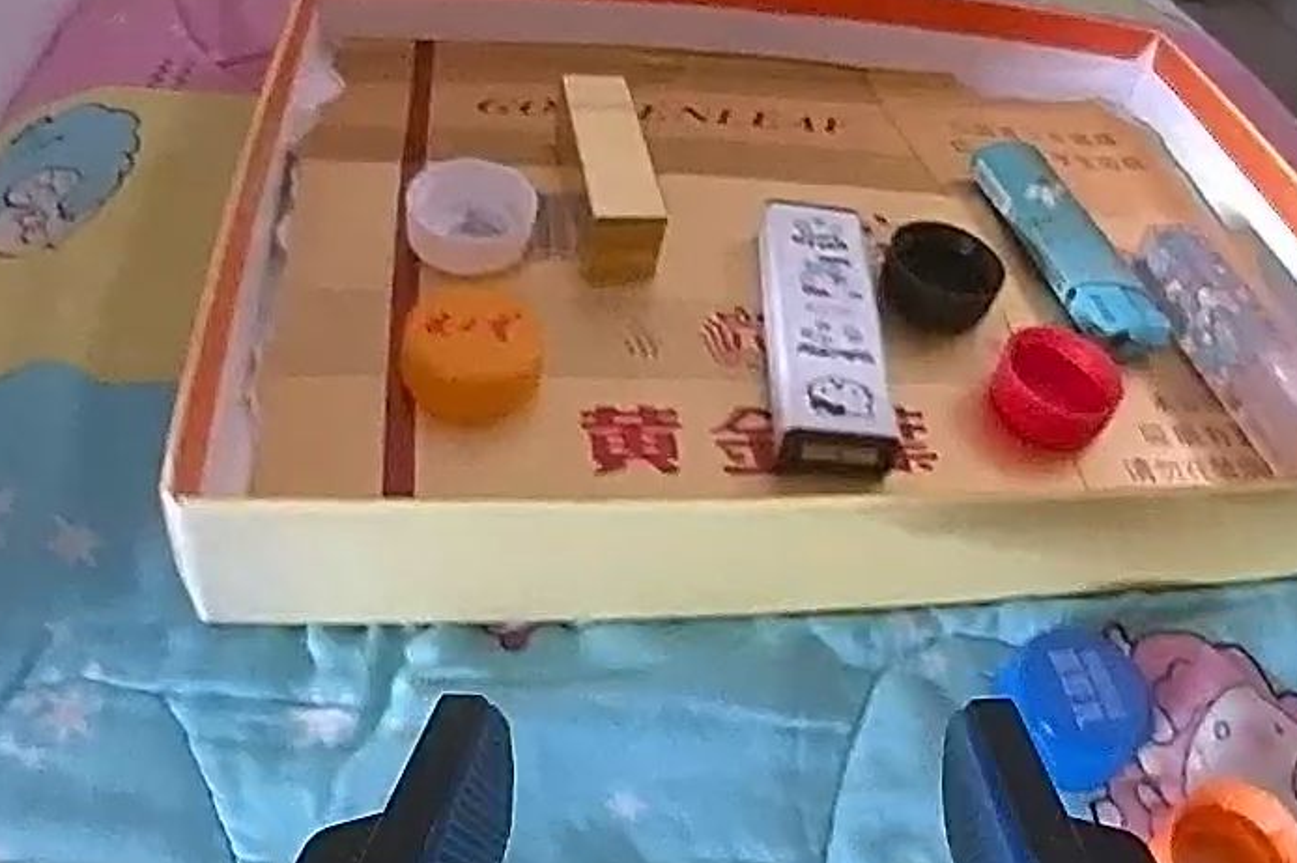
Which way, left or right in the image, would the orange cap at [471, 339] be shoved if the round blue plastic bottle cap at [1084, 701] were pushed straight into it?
Left
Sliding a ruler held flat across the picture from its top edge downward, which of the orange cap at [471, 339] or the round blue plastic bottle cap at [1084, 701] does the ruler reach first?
The orange cap
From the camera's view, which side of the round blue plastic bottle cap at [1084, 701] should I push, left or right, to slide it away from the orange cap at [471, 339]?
Left
